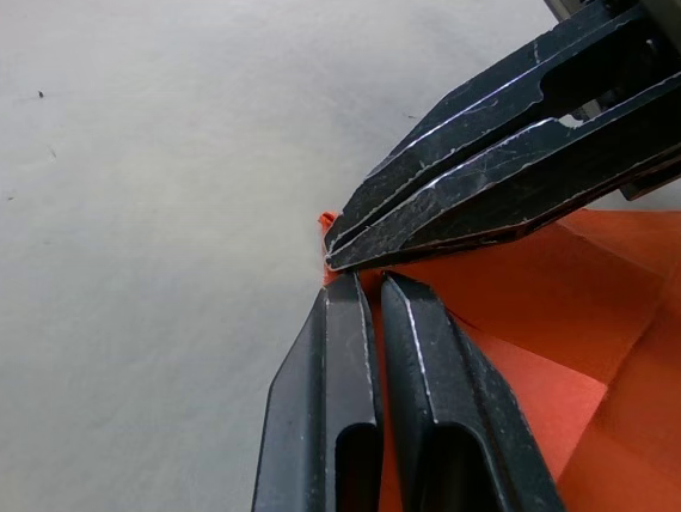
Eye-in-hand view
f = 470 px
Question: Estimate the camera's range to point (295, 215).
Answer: approximately 4.4 in

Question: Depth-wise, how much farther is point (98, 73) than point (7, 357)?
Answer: approximately 1.7 in

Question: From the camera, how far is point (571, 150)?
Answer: approximately 3.2 in

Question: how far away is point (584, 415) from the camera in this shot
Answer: approximately 3.6 in

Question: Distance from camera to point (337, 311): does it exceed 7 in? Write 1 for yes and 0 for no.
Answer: 0

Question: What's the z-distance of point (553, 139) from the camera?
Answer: approximately 3.2 in

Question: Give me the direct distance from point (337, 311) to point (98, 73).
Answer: approximately 4.1 in

